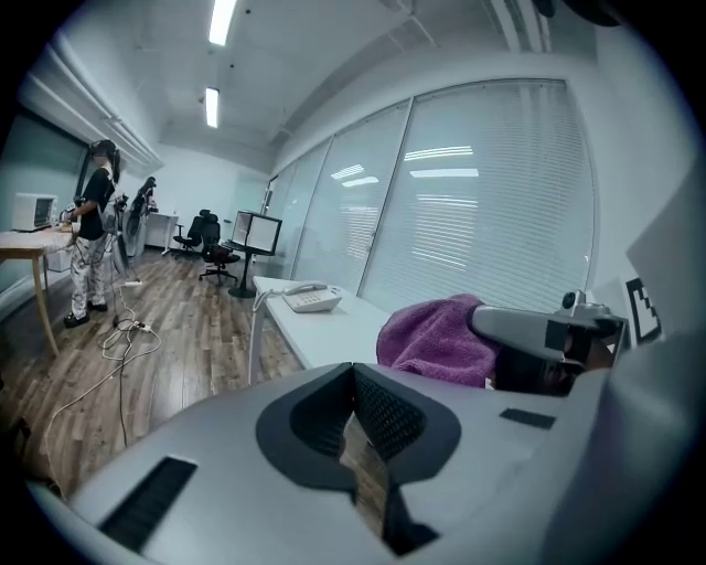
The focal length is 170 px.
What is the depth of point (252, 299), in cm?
230.6
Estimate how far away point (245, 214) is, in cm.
196.1
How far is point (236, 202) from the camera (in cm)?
359.7
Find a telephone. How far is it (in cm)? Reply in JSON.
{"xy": [312, 295], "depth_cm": 67.4}
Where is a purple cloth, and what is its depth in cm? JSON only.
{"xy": [427, 338], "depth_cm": 12.9}
